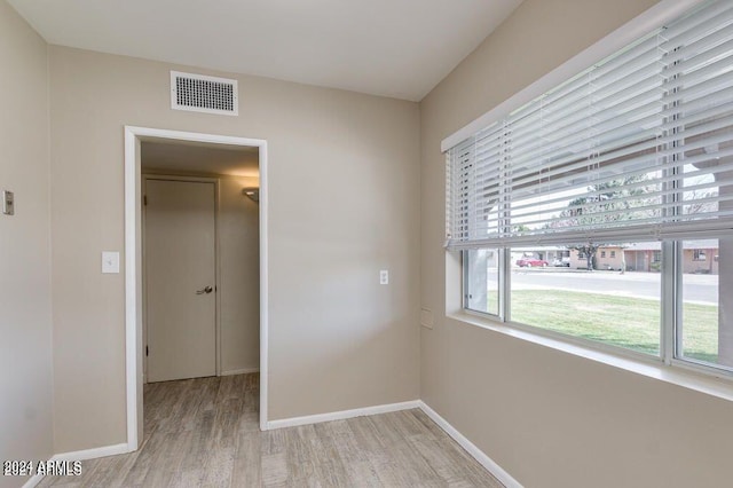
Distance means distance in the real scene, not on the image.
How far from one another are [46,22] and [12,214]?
1.09m

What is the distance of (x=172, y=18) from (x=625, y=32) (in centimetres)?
217

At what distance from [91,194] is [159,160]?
4.44 ft

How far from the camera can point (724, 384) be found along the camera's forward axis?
113 cm

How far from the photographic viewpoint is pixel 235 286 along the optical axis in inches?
156

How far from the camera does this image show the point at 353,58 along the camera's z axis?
7.66 feet

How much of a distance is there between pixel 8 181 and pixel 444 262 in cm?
256

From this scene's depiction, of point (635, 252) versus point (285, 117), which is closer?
point (635, 252)

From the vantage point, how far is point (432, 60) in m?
2.35

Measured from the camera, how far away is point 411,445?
235 cm

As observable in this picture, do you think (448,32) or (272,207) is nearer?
(448,32)

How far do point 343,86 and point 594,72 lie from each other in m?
1.75

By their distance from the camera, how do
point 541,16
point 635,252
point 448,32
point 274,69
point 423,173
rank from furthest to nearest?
point 423,173
point 274,69
point 448,32
point 541,16
point 635,252

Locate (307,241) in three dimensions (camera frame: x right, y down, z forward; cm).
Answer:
(-45, -2, 267)

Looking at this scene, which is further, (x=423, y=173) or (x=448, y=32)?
(x=423, y=173)

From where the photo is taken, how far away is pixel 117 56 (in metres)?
2.27

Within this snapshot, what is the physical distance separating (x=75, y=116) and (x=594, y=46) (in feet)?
9.36

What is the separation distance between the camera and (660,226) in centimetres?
124

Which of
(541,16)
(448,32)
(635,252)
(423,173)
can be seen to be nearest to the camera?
(635,252)

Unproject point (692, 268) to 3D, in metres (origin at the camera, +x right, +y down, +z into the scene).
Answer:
(1.15, 0.09, 1.24)

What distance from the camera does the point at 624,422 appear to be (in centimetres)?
133

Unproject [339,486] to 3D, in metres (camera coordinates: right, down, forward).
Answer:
(-0.15, 1.34, 1.94)

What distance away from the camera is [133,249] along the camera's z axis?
2.29 meters
